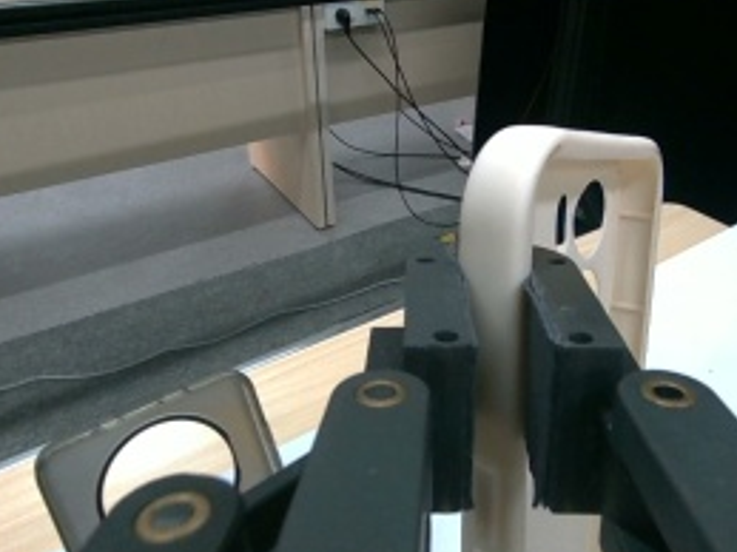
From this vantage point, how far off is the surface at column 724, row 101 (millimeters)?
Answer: approximately 1134 mm
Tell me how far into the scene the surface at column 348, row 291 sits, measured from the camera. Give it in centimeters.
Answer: approximately 167.0 cm
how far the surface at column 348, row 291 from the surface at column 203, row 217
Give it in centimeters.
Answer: approximately 62.7 cm
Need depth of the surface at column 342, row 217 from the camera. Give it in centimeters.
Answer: approximately 198.3 cm
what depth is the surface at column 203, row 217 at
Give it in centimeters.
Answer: approximately 202.0 cm
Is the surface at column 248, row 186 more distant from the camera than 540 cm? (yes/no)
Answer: no
